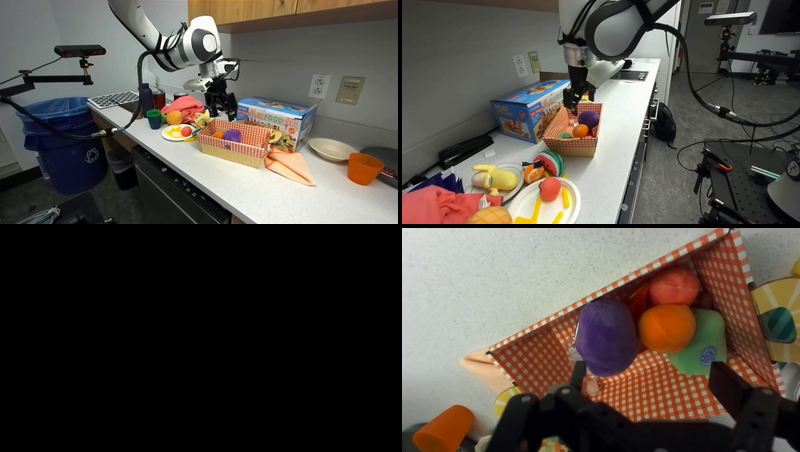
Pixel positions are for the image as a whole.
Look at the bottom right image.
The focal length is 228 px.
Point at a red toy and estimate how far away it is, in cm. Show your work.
Location: (674, 287)
Opposite edges: (649, 286), (700, 288)
Apparent size = √((700 - 649)² + (288 - 286)²) = 51 px
True size ≈ 5.0 cm
Distance from the camera = focal length × true size / apparent size = 228 × 5.0 / 51 = 22.4 cm
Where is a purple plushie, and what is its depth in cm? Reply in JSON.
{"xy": [607, 336], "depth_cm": 20.1}
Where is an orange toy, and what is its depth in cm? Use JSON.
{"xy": [667, 327], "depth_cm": 21.6}
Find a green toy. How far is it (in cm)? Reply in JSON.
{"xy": [697, 342], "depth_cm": 25.3}
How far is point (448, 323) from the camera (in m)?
0.37
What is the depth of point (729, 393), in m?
0.13
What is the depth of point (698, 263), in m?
0.24
